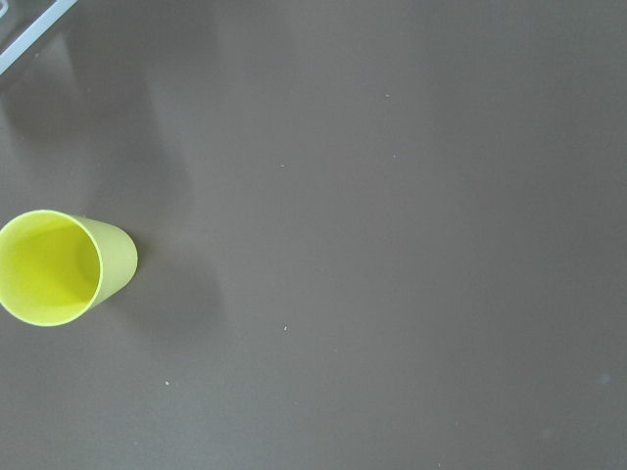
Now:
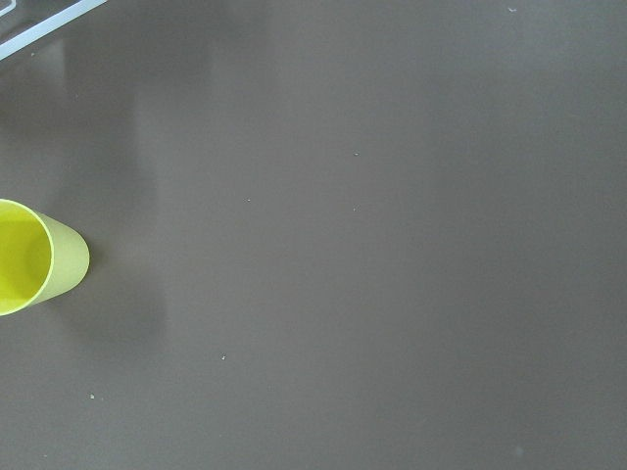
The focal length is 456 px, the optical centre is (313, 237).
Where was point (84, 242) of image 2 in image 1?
[129, 237]
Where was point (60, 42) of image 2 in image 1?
[61, 35]
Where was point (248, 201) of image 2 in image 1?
[281, 166]
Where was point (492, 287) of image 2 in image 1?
[553, 213]
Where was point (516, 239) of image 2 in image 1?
[573, 156]
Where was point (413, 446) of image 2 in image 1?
[490, 386]
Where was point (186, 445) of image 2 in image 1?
[264, 415]
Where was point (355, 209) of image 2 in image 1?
[393, 155]
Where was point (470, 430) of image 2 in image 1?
[547, 363]
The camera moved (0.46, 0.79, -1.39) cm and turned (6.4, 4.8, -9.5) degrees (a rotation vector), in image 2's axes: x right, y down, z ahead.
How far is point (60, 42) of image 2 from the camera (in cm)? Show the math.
Same point in image 1: (61, 35)
Lens distortion: small
With the camera's turn undone = (61, 35) rotated by (-6.4, -4.8, 9.5) degrees = (56, 44)
Disparity in x = 56 - 60 = -4 px, too small to triangulate
Depth by eye ≈ 35.6 cm
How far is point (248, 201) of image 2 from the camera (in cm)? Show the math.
Same point in image 1: (281, 166)
Lens distortion: small
With the camera's turn undone = (281, 166) rotated by (-6.4, -4.8, 9.5) degrees = (251, 209)
Disparity in y = 209 - 201 = 8 px, too small to triangulate
Depth by eye ≈ 36.0 cm
